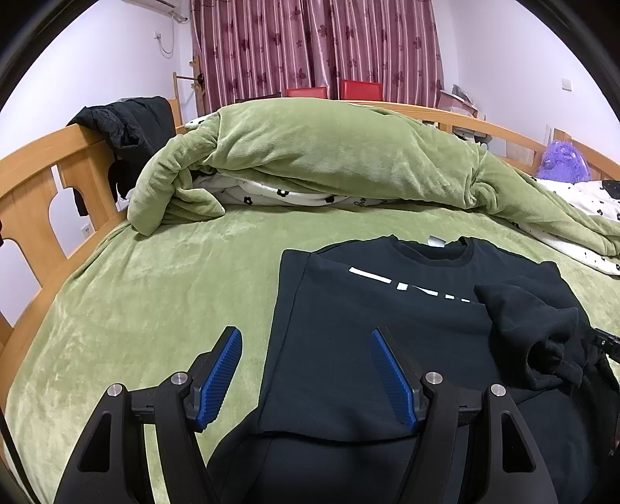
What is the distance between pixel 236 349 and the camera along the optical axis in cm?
10.9

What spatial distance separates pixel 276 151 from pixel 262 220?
15.2 cm

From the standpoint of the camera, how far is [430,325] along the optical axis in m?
0.25

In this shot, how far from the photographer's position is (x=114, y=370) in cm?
22.2

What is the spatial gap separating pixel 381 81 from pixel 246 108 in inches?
75.29

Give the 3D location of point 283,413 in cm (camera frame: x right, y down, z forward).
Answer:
(-1.8, 11.4, 16.5)

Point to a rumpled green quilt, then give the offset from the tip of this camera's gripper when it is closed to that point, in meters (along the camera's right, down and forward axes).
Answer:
(329,155), offset (0.047, -0.260, 0.300)

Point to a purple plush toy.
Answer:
[562, 159]

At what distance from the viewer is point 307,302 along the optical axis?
27.9 centimetres

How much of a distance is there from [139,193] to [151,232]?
0.388 ft

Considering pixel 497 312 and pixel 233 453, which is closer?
pixel 233 453

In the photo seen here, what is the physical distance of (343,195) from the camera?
497 millimetres

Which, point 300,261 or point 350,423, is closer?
point 350,423

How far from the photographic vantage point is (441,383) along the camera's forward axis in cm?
6.9

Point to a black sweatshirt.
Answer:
(368, 330)

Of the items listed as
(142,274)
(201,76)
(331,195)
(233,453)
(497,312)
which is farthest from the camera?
(201,76)

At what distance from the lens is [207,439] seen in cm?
16.9

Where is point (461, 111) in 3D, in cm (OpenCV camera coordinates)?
(123.2, -125.7, 127.7)

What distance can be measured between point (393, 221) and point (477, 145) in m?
0.40

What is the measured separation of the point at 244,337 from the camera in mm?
269

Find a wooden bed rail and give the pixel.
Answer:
[47, 186]
